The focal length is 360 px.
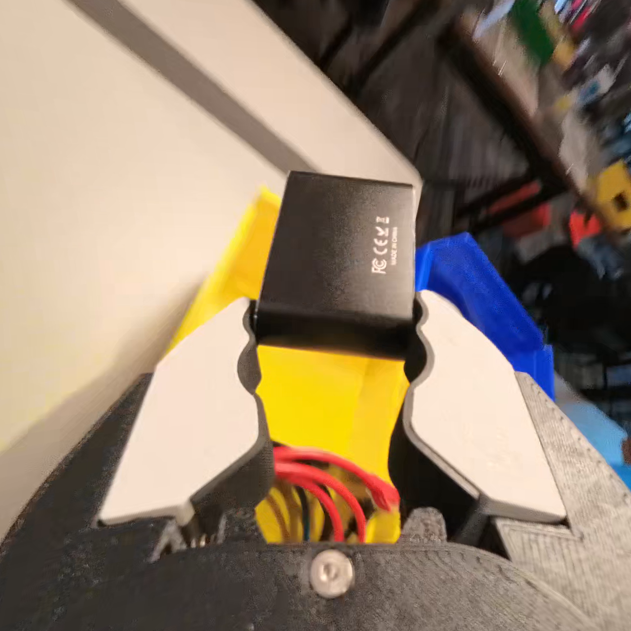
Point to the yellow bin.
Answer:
(317,400)

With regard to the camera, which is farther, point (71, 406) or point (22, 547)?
point (71, 406)

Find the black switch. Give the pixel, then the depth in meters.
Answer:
(339, 260), 0.124 meters

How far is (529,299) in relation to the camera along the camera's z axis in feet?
6.90

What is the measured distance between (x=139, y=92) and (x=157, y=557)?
377 mm

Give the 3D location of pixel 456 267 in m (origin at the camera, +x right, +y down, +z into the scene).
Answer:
(0.204, -0.067, 0.507)

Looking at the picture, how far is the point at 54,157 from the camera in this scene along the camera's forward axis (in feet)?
0.91

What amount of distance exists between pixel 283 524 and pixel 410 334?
24.9 cm

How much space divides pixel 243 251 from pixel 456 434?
24.9cm

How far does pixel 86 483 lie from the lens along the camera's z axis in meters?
0.07

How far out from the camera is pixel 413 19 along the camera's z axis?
1276mm

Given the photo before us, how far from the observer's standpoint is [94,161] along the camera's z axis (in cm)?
29.1

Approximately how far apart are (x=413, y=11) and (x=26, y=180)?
1.46m

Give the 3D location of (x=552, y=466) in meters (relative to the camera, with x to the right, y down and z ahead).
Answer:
(0.045, 0.029, 0.065)

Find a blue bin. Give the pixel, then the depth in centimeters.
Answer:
(481, 311), 55.4 centimeters

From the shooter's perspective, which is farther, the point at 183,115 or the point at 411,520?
the point at 183,115

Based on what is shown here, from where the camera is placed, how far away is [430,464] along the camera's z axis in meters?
0.07

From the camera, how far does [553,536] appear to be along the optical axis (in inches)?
2.15

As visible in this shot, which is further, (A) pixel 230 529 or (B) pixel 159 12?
(B) pixel 159 12

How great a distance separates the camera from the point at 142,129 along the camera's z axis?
320 millimetres
